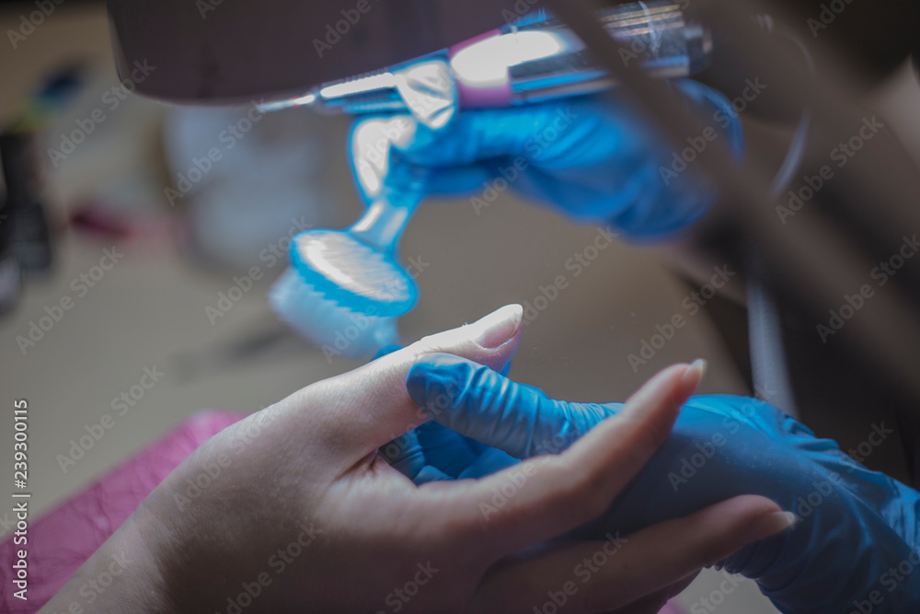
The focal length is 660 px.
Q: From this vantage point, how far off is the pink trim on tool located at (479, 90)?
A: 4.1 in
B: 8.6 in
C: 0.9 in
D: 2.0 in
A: B
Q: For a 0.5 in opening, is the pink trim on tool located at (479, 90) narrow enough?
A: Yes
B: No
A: B
